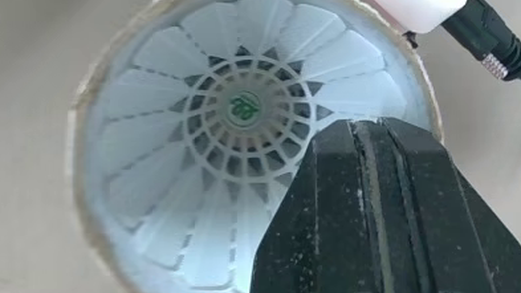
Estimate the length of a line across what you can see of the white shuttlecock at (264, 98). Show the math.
Real span ≈ 6.6 cm
Edges: (104, 258), (360, 4)
Span in pixels = √((360 - 104)² + (258 - 4)²) = 361 px
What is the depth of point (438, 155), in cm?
7.5
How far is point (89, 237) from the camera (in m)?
0.090
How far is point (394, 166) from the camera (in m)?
0.073
